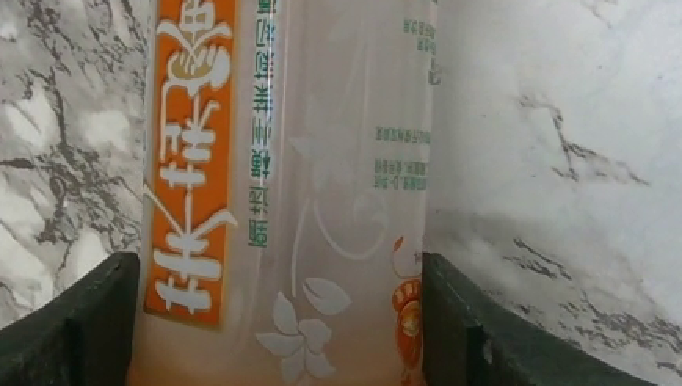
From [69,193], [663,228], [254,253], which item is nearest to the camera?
[254,253]

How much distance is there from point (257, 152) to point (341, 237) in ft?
0.07

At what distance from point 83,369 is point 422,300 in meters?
0.06

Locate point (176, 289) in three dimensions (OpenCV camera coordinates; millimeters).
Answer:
(-29, 17, 117)

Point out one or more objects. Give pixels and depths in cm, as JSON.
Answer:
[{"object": "orange bottle", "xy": [290, 193], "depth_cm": 11.3}]

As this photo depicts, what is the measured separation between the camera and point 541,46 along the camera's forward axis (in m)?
0.16

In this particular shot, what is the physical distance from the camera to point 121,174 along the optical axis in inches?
7.32

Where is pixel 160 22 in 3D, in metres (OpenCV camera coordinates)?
(-0.032, -0.031, 0.120)

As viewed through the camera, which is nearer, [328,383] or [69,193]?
[328,383]

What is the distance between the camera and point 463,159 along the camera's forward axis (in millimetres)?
167

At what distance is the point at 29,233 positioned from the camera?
0.633 feet

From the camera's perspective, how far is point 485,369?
0.09 meters

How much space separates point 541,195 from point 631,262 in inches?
0.99

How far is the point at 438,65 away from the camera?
0.17 meters

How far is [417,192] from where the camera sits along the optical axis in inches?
4.98

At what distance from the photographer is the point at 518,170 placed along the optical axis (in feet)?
0.54

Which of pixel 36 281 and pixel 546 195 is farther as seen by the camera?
pixel 36 281

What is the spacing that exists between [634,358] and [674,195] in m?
0.04
